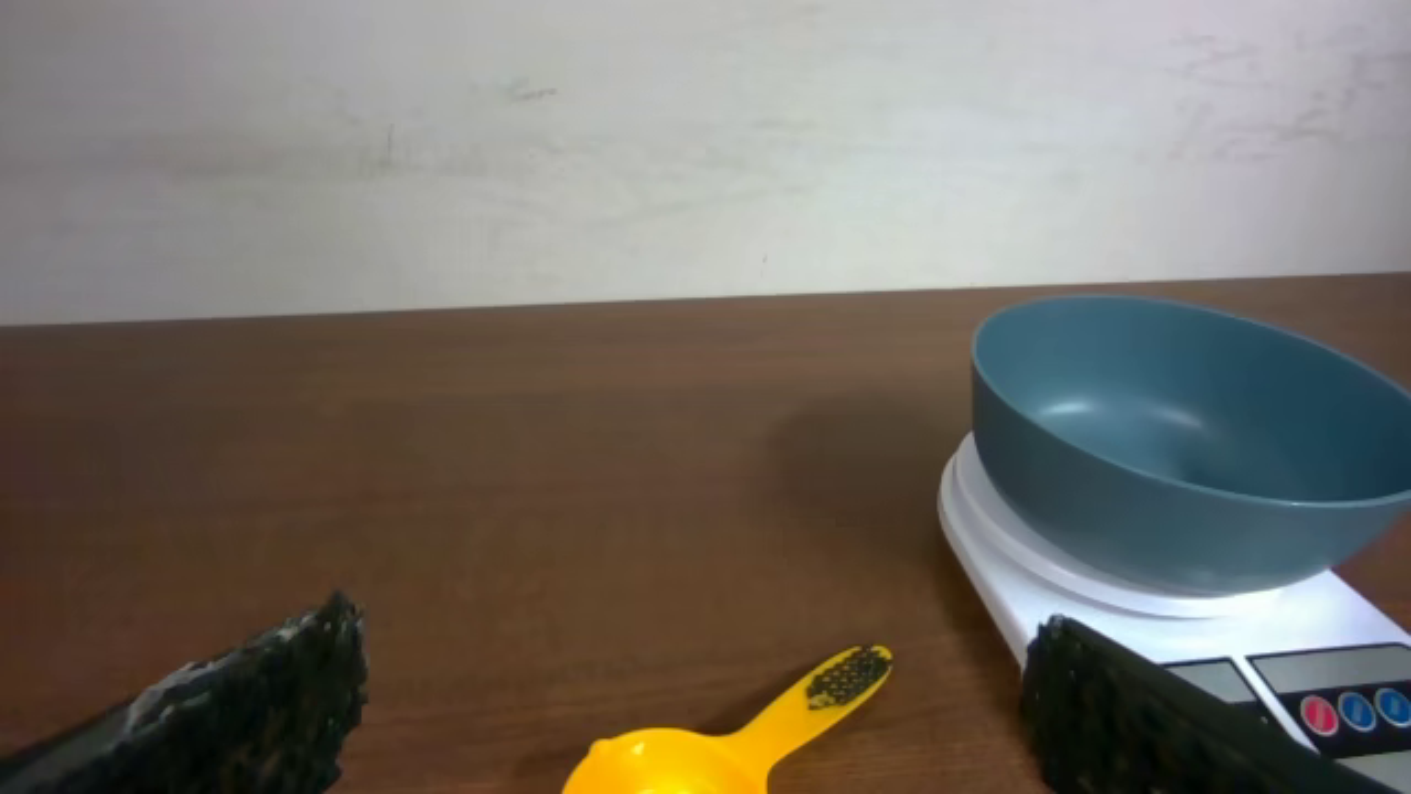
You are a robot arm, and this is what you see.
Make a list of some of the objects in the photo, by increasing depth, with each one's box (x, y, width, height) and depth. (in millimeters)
yellow plastic scoop: [564, 646, 329, 148], 226 mm
white kitchen scale: [939, 437, 472, 355], 273 mm
blue bowl: [972, 296, 439, 300], 355 mm

